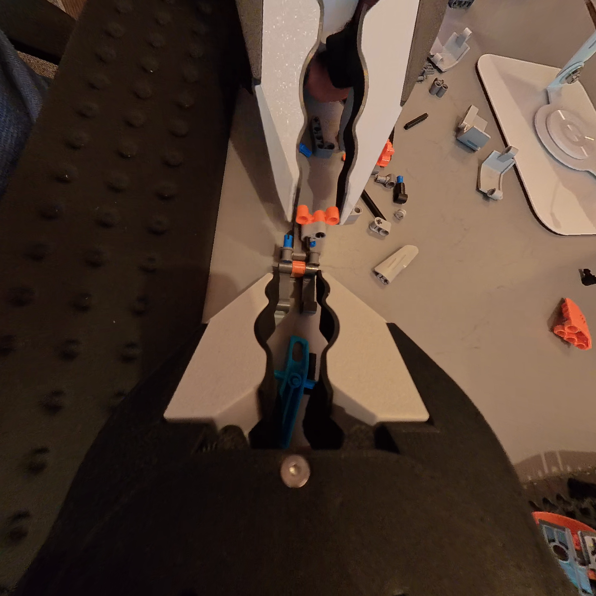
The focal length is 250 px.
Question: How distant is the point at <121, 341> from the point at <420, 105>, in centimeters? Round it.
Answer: Approx. 31 cm

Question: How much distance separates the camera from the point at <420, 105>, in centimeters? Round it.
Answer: Approx. 24 cm

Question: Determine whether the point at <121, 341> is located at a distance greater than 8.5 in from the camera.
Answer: No

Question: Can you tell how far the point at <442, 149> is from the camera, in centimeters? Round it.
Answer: Approx. 23 cm

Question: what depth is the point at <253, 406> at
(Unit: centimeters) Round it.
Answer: Approx. 7 cm

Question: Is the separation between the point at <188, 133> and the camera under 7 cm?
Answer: No

